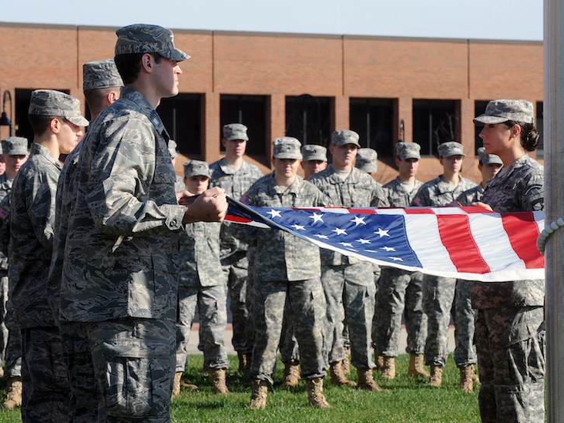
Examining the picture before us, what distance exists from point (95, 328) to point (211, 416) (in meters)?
4.58

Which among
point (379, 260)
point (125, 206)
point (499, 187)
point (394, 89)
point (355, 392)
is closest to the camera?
point (125, 206)

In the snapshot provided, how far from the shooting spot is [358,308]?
11.2 meters

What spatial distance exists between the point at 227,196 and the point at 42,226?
187 centimetres

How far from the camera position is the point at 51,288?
522 cm

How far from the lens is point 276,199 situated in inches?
402

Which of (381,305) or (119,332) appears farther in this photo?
(381,305)

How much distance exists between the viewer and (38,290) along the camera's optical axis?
619cm

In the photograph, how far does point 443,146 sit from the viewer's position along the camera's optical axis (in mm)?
12298

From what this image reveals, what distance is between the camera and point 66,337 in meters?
4.72

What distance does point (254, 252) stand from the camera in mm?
10708

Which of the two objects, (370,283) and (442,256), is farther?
(370,283)

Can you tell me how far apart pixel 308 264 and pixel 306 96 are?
22683 millimetres

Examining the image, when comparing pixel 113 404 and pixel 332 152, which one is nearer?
pixel 113 404

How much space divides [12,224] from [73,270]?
2.09 m

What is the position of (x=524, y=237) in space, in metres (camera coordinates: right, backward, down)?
(1.30, -5.64, 0.14)

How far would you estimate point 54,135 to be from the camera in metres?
6.73

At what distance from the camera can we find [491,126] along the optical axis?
635 cm

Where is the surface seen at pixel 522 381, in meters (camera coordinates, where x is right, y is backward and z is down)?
(1.36, -5.96, 0.96)

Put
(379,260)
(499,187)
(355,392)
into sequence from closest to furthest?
(379,260), (499,187), (355,392)

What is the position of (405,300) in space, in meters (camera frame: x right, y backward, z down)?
(1.47, -12.46, 1.05)

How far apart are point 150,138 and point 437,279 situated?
23.7ft

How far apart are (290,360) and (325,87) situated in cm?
3329
